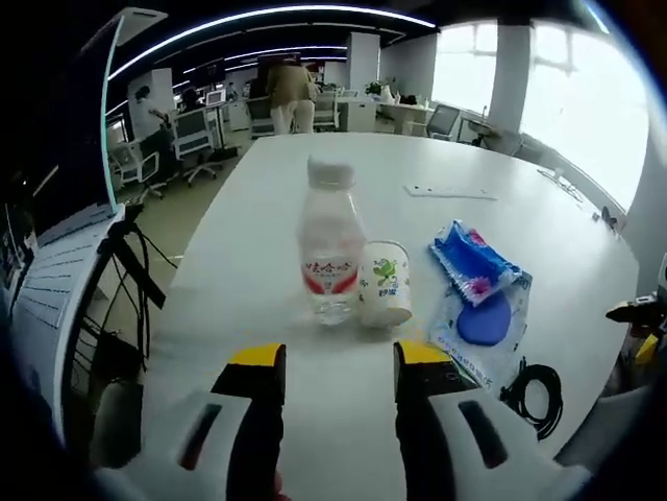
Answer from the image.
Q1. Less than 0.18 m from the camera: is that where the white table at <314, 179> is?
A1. yes

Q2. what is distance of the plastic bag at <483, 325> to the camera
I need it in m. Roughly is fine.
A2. 0.22 m

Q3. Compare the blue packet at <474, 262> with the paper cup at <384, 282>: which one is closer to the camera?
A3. the paper cup

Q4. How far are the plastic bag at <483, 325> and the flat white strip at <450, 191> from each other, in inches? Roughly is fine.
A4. 15 in

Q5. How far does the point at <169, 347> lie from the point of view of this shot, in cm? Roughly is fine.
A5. 19 cm

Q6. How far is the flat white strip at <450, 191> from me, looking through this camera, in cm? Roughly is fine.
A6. 49 cm

